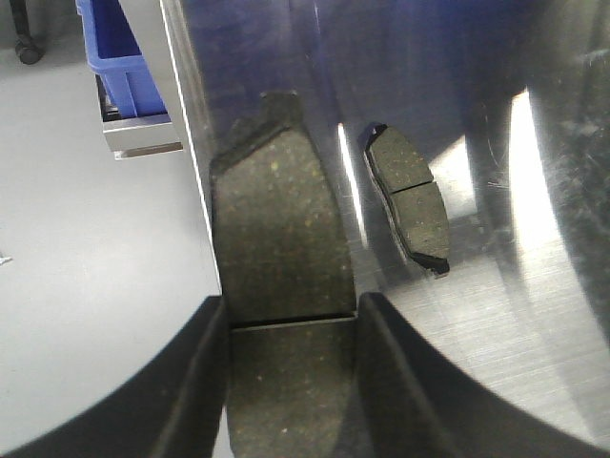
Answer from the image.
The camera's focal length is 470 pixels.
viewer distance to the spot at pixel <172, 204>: 122.0 centimetres
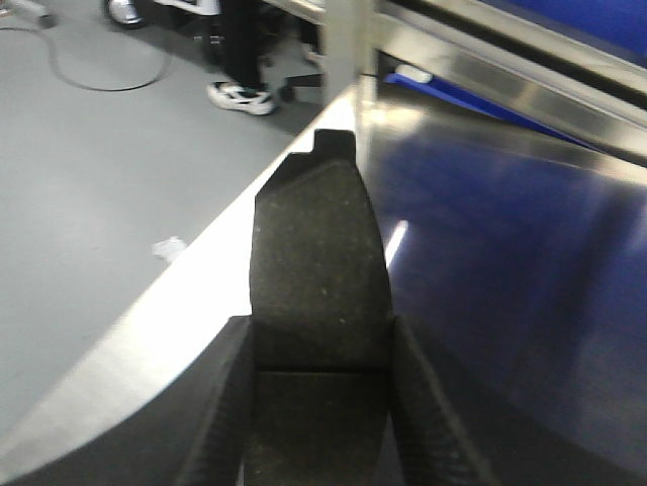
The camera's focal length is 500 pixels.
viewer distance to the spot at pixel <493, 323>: 37.0 centimetres
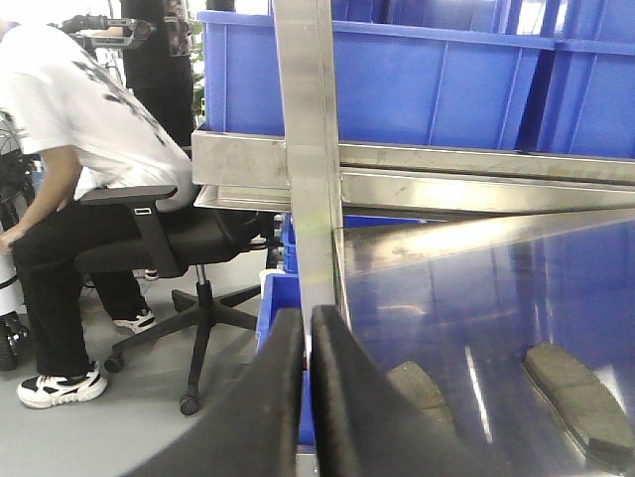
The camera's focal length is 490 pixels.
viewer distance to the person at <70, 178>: 141.8 centimetres
